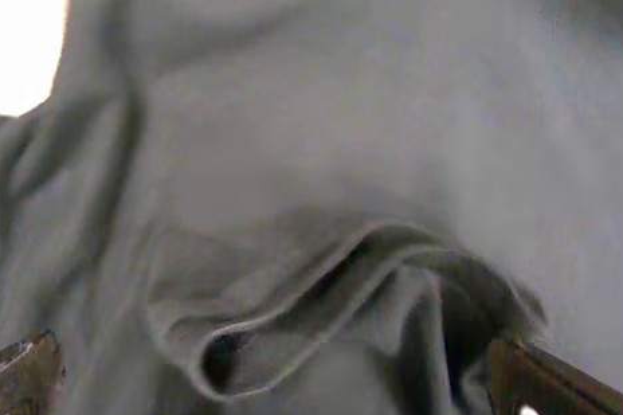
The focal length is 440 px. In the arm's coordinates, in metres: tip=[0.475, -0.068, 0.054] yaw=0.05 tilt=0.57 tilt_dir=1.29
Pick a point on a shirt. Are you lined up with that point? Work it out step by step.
Shirt: pixel (317, 305)
Where the gripper would land: (241, 307)
Error right in the image ~ 0.027 m
Error up in the image ~ 0.001 m
Image right, in the arm's axes = (cos(yaw), sin(yaw)) = (cos(0.05), sin(0.05)) = (0.999, 0.050)
Image up, in the arm's axes = (-sin(yaw), cos(yaw)) = (-0.050, 0.999)
Move = error right * image right + error up * image up = 0.027 * (0.999, 0.050) + 0.001 * (-0.050, 0.999) = (0.027, 0.002) m
Target = tip + move = (0.475, -0.068) + (0.027, 0.002) = (0.502, -0.066) m
Distance to move = sqrt(0.027**2 + 0.002**2) = 0.027 m
Lined up (within 0.02 m)? 0.027 >= 0.02, so no
